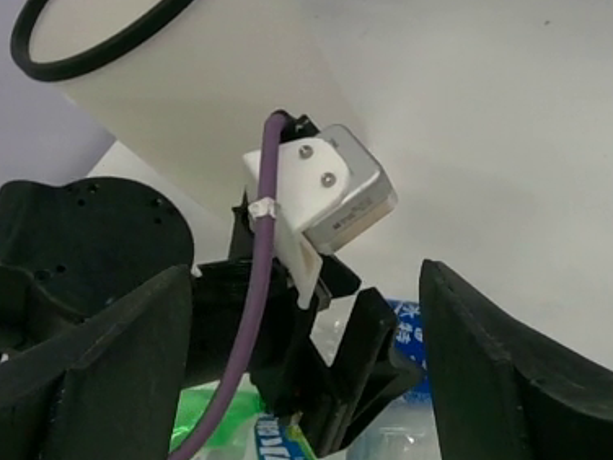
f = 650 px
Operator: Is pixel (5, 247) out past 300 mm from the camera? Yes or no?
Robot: no
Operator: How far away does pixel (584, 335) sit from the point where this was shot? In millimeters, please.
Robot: Around 399 mm.
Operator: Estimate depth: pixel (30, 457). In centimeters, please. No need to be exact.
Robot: 7 cm from the camera.
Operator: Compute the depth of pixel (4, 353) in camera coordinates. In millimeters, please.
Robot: Around 239 mm.
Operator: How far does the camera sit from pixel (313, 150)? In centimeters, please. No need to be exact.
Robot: About 26 cm from the camera.
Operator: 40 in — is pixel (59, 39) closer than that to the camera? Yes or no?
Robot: yes
